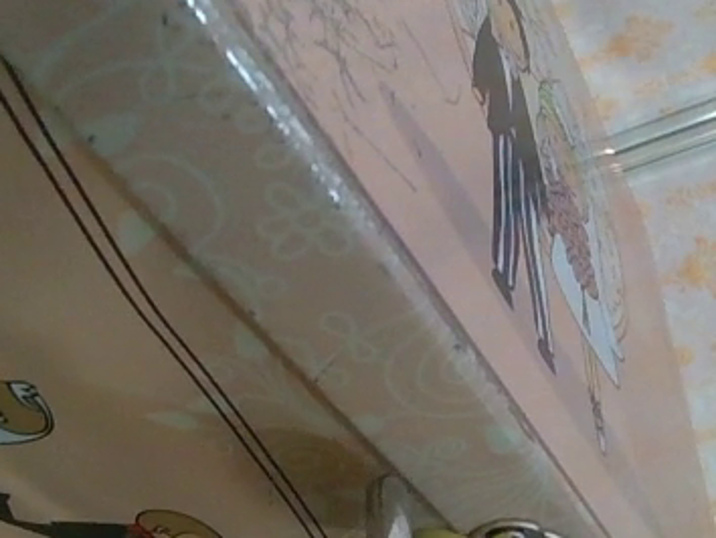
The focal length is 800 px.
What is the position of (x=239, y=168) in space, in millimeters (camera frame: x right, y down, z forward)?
(-9, -8, 62)

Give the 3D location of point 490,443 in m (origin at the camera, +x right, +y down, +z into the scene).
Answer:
(0.014, 0.019, 0.084)

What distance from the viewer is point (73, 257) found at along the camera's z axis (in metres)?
0.072

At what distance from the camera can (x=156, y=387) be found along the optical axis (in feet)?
0.279

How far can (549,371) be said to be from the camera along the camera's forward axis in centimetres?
10.4

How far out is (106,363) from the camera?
0.273 ft

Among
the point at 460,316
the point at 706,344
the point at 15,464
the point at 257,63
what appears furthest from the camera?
the point at 706,344

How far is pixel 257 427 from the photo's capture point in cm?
8.8

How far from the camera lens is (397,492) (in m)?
0.086

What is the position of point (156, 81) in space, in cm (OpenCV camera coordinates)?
(-1.4, -1.3, 5.7)

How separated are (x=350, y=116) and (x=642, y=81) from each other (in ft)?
2.179

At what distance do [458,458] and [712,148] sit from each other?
0.716 metres

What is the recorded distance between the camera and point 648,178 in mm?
741

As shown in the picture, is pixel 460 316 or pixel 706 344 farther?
pixel 706 344

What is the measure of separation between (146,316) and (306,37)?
0.030 meters

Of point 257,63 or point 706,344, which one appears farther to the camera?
point 706,344

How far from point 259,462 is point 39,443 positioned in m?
0.027

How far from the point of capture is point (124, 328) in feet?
0.258

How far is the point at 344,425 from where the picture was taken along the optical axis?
0.086 m

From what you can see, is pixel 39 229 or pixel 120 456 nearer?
pixel 39 229

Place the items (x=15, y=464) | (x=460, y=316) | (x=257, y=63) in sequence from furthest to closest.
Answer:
(x=15, y=464) > (x=460, y=316) > (x=257, y=63)
